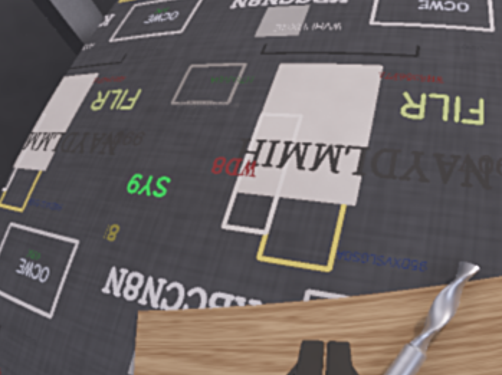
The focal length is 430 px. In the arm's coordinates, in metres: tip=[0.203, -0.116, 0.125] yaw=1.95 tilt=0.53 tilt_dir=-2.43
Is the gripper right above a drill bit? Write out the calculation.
Drill bit: at (416, 351)
Going straight down, the gripper lands at: (352, 373)
Gap right in the image ~ 0.029 m
Gap up in the image ~ 0.009 m
Image right, in the arm's axes = (cos(yaw), sin(yaw)) = (cos(1.95), sin(1.95)) = (-0.370, 0.929)
Image up, in the arm's axes = (-sin(yaw), cos(yaw)) = (-0.929, -0.370)
Move = gap right * image right + gap up * image up = 0.029 * (-0.370, 0.929) + 0.009 * (-0.929, -0.370) = (-0.019, 0.024) m
Target = tip + move = (0.203, -0.116) + (-0.019, 0.024) = (0.184, -0.092) m
Distance to move = sqrt((-0.019)**2 + 0.024**2) = 0.031 m
Lined up (within 0.02 m)? 0.031 >= 0.02, so no
